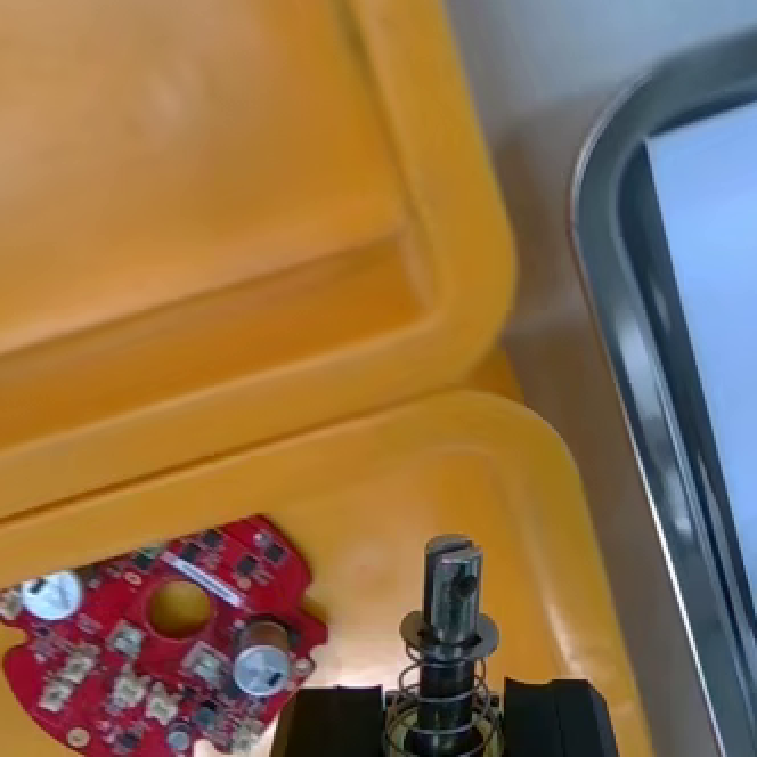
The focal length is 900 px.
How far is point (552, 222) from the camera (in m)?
0.250
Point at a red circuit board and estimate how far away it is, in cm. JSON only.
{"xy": [106, 678], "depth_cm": 26.5}
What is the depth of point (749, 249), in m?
0.253
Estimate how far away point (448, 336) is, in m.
0.187
